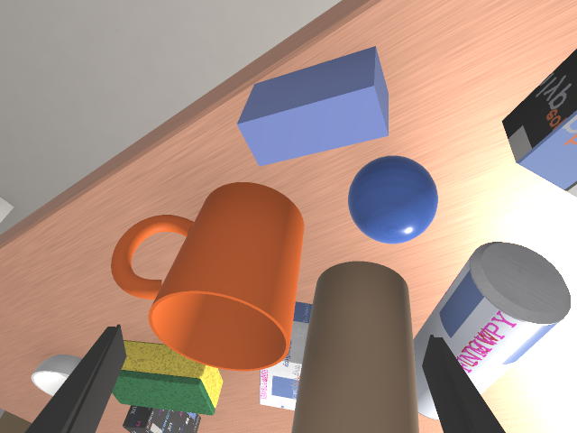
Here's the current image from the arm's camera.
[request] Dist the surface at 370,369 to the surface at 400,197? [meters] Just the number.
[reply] 0.09
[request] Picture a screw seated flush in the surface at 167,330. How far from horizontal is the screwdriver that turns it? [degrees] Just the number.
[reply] 2
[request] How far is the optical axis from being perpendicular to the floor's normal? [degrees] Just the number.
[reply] 45
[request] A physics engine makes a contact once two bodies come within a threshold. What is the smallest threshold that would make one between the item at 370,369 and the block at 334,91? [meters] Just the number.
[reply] 0.11
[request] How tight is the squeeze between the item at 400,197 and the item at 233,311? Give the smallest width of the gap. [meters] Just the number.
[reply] 0.04
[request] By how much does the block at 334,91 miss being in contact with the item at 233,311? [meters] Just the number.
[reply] 0.04
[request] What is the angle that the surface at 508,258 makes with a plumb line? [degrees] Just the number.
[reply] 0
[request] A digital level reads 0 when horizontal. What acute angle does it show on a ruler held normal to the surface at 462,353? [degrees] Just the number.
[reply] 57
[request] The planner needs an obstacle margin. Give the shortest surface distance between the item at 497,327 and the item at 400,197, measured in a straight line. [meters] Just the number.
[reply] 0.04
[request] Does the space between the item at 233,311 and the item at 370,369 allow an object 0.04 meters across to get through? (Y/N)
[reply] N
